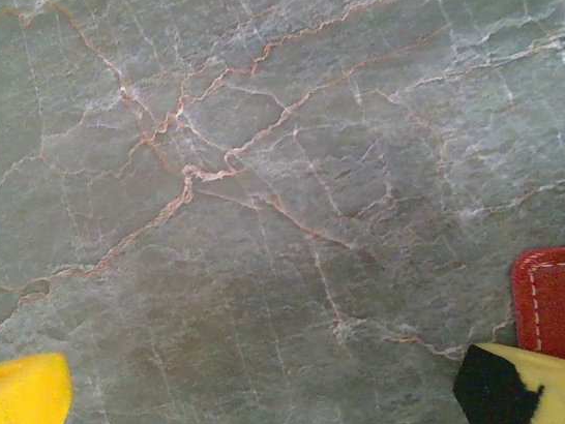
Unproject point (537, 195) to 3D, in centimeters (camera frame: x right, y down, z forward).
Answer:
(5.5, -0.3, 8.9)

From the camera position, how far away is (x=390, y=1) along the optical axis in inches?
3.64

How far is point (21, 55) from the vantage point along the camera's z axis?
11.2 centimetres

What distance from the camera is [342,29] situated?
0.312 feet

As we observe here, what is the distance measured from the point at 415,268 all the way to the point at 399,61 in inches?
1.86

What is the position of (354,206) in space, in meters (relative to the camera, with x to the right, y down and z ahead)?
(0.017, -0.001, 0.097)

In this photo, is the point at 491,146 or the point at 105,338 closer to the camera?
the point at 491,146

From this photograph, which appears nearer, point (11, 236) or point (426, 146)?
point (426, 146)

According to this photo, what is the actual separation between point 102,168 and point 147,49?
3.4cm

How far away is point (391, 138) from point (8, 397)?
0.307 feet

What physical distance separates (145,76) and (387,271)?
0.08 metres

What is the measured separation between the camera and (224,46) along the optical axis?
0.10 m

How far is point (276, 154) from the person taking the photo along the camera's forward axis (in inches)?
3.92

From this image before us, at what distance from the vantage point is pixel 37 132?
11.2 centimetres

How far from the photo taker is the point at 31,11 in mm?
110

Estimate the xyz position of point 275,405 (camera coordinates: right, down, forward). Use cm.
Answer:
(-0.2, 5.0, 10.3)

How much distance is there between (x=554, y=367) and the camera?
77 millimetres

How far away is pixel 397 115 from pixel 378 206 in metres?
0.02

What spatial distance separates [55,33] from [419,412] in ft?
0.45

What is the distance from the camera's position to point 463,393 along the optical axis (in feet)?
0.31
